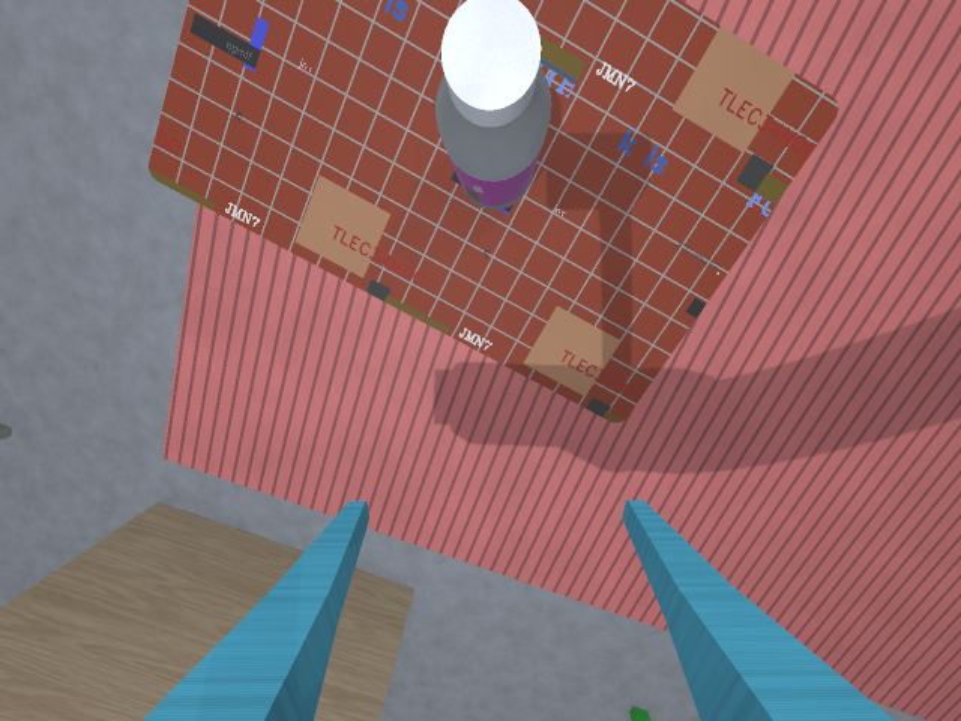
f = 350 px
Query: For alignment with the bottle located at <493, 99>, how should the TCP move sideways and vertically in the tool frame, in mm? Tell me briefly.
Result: That's 2 mm to the left and 142 mm up.
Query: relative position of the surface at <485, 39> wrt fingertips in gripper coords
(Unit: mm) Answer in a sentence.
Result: The fingertips need to go 5 mm to the left, 157 mm up and 30 mm forward.
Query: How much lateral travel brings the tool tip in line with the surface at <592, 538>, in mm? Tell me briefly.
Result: 87 mm to the right or so.
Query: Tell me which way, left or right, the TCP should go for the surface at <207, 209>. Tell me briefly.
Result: From what I can see, left.
